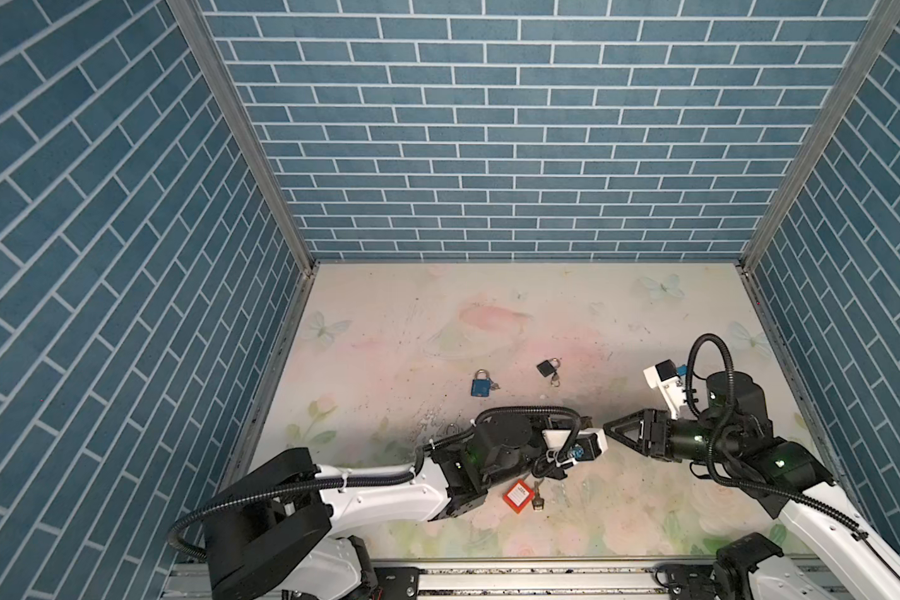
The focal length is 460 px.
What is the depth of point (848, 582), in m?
0.484
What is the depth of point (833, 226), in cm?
96.1
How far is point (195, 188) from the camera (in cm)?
83.6
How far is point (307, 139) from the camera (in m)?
1.003
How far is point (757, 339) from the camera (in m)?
1.092
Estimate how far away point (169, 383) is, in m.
0.766
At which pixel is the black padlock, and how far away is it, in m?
(546, 368), 1.019 m
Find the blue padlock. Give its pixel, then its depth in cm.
(480, 385), 98.6 cm
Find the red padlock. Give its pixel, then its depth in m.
(519, 496), 0.838 m
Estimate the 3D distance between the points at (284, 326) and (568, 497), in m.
0.799
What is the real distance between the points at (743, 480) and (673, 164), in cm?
72.3
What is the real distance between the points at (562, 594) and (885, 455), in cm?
62.0
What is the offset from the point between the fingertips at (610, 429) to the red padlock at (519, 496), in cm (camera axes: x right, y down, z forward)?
-14.4, 14.7, 10.0
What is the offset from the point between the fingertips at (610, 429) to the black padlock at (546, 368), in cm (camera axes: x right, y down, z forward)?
-8.0, -6.0, 28.1
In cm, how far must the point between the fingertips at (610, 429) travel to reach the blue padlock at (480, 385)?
33.4
